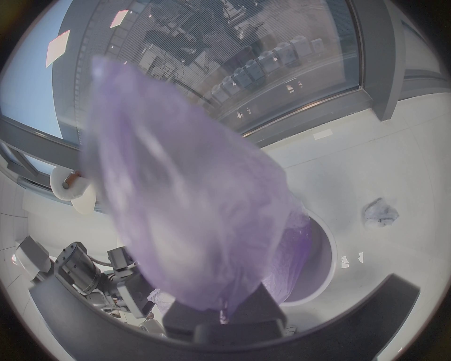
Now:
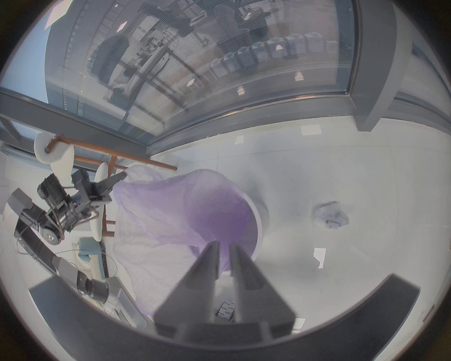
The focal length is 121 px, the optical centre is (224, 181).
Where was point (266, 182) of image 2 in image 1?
[308, 195]
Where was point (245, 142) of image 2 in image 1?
[275, 158]
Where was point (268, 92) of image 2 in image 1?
[287, 104]
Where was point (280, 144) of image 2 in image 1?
[312, 153]
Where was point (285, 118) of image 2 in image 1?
[309, 126]
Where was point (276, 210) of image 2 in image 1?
[325, 222]
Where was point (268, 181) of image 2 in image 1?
[310, 193]
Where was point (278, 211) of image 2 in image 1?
[328, 223]
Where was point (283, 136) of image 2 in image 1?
[313, 144]
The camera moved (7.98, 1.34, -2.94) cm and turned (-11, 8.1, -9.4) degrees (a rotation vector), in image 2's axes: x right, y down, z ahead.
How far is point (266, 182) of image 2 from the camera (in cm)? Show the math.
In image 1: (308, 195)
Lens distortion: too large to triangulate
Depth ≈ 47.1 cm
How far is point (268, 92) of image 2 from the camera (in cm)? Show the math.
In image 1: (287, 104)
Lens distortion: too large to triangulate
Depth ≈ 43.0 cm
